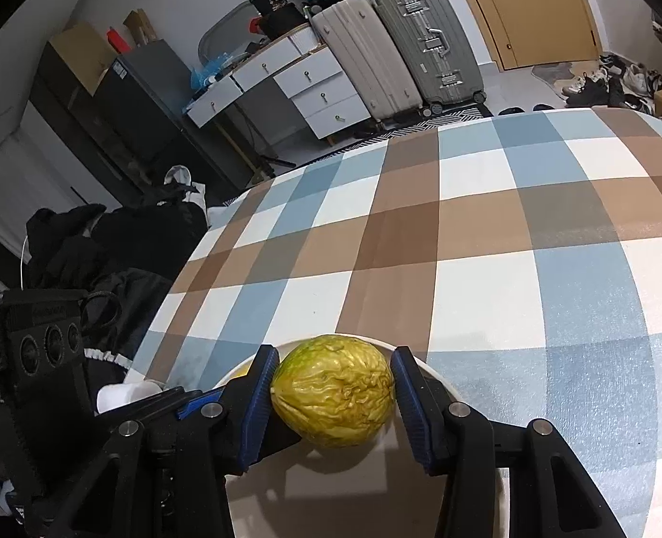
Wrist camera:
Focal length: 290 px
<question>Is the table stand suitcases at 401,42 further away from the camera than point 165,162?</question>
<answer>No</answer>
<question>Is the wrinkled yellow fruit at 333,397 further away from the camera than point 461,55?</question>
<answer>No</answer>
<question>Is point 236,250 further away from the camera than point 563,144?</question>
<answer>Yes</answer>
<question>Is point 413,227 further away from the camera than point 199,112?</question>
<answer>No</answer>
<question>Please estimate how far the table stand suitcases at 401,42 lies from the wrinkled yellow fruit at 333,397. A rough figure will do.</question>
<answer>Around 153 cm</answer>
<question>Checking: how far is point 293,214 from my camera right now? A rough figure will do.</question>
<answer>Around 34 cm</answer>
